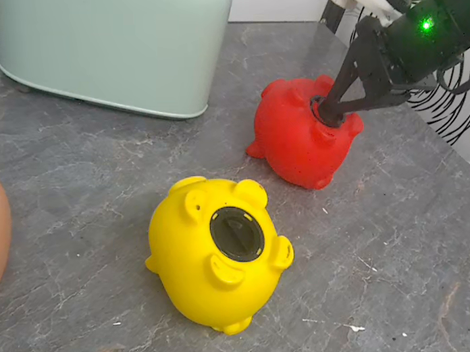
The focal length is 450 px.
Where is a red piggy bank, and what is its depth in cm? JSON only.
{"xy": [301, 147], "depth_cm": 49.2}
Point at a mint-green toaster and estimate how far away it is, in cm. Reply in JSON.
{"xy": [107, 20], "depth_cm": 43.8}
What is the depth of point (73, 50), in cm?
45.4
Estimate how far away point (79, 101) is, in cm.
51.7
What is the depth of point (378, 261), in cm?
52.6
